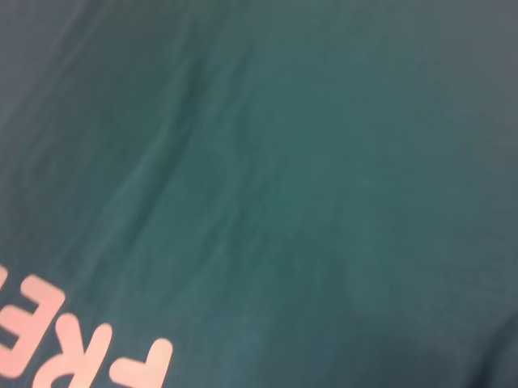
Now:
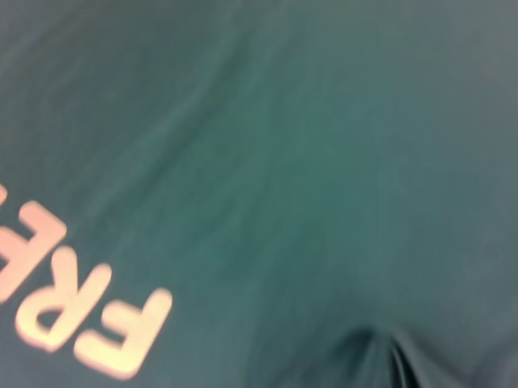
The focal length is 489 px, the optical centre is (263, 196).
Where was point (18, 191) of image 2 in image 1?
[17, 267]
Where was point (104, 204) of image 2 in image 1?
[96, 264]
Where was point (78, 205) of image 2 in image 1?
[72, 270]
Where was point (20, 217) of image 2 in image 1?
[22, 292]
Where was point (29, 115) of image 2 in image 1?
[16, 191]
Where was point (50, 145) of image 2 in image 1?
[39, 216]
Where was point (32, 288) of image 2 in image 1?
[43, 359]
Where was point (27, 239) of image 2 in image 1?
[32, 312]
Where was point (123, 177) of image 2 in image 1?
[110, 233]
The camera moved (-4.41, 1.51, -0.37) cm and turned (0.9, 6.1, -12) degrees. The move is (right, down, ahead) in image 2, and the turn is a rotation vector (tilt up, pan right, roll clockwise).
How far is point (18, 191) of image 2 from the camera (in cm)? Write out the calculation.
In image 1: (17, 267)
Lens distortion: small
Corrected for the turn = (17, 267) rotated by (-0.9, -6.1, 12) degrees = (-64, 218)
Parallax in x = -64 - 18 = -82 px
Pixels from centre = -64 - 263 = -327 px
Depth = (focal length * move right - pixels from centre * move ahead) / parallax = (489 * (-4.41) - (-327) * (-0.37)) / (-82) = (-2156.49 - 120.99) / (-82) = -2277.48 / (-82) = 27.8 cm
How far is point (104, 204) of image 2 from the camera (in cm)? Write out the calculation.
In image 1: (96, 264)
Lens distortion: small
Corrected for the turn = (96, 264) rotated by (-0.9, -6.1, 12) degrees = (23, 231)
Parallax in x = 23 - 104 = -81 px
Pixels from centre = 23 - 263 = -240 px
Depth = (focal length * move right - pixels from centre * move ahead) / parallax = (489 * (-4.41) - (-240) * (-0.37)) / (-81) = (-2156.49 - 88.8) / (-81) = -2245.29 / (-81) = 27.7 cm
